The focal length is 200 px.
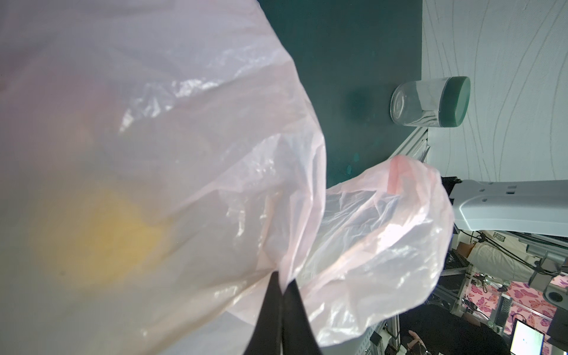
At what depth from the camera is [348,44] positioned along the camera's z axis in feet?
0.99

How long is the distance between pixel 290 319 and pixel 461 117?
45.3 centimetres

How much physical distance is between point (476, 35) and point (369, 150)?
331 millimetres

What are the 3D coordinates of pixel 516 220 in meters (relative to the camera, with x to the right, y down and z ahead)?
(0.326, 0.062, 0.275)

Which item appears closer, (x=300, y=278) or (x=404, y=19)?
(x=300, y=278)

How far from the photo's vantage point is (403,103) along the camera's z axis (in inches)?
15.72

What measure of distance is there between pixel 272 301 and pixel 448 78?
1.466 ft

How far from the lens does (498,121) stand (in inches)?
18.40

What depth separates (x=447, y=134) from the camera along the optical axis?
55.9cm

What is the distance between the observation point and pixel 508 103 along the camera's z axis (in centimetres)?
44.0

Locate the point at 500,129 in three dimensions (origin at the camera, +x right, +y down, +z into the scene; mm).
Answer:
(522, -97, 472)

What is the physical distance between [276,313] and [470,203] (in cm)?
37.4

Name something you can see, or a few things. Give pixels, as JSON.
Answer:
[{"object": "plastic bag", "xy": [184, 154]}]

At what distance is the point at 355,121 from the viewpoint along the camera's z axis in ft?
1.16

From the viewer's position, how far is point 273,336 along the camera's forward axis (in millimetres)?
63

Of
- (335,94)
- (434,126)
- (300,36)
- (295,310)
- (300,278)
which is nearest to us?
(295,310)

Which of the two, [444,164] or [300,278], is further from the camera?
[444,164]

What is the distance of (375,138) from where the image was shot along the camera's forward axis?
0.41 m
